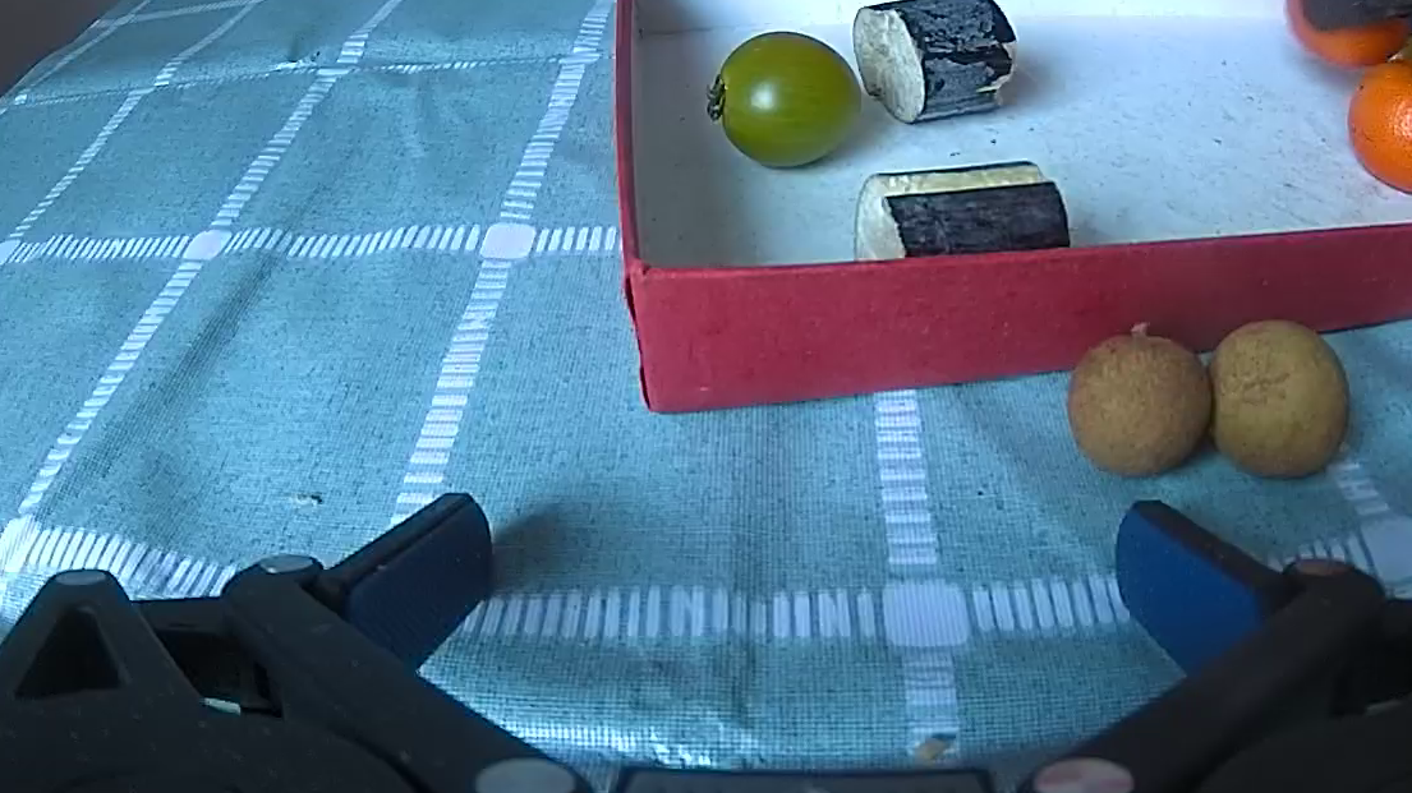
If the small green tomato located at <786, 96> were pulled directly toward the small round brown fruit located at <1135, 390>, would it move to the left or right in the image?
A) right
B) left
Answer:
A)
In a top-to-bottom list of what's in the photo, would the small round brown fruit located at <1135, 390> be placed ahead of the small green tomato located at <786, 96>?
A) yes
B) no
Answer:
B)
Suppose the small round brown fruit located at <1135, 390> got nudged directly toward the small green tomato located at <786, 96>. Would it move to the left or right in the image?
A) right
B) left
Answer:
B)
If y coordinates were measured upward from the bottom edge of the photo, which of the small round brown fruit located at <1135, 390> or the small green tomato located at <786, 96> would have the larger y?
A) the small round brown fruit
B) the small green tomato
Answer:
B)
